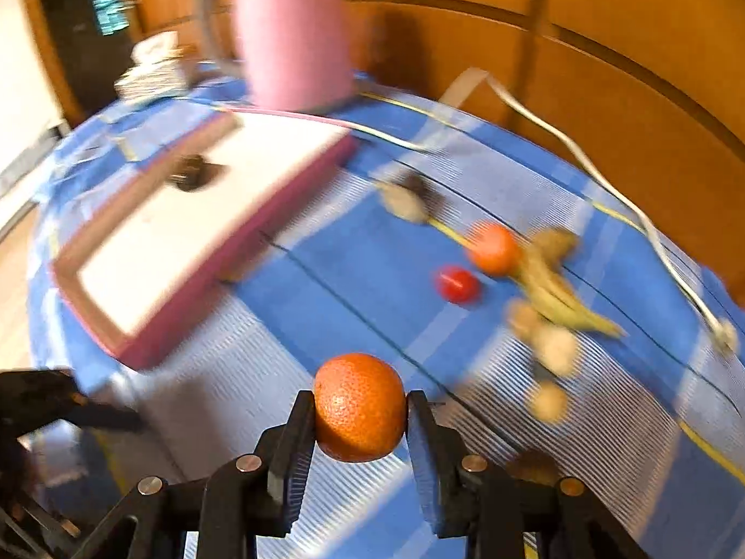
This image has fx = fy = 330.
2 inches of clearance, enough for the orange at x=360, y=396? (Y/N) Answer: Y
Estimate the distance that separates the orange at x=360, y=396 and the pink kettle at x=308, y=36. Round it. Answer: 15 inches
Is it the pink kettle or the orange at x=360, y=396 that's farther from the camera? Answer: the pink kettle
